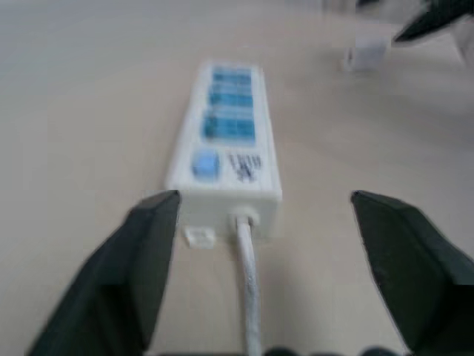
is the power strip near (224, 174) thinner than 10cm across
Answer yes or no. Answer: yes
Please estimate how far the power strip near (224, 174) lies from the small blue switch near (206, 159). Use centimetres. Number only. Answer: 1.4
